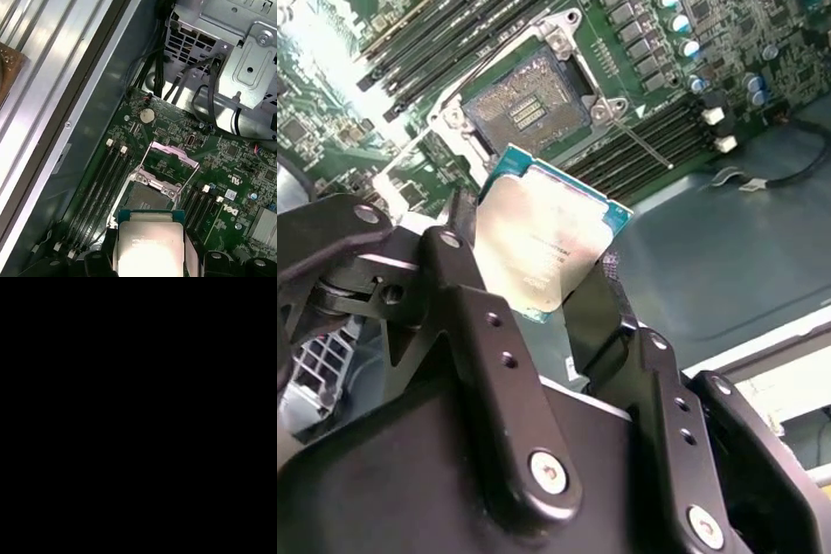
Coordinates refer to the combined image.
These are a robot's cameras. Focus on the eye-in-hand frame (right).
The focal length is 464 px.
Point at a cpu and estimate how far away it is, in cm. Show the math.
Position in the image: (548, 239)
Edge pixels: (477, 205), (590, 269)
Size in the image = √((590 - 477)² + (269 - 205)²) = 130 px
True size ≈ 4.3 cm
Distance = focal length × true size / size in the image = 464 × 4.3 / 130 = 15.3 cm
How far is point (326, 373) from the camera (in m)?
0.322
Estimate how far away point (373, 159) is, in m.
0.290
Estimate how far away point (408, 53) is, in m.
0.251
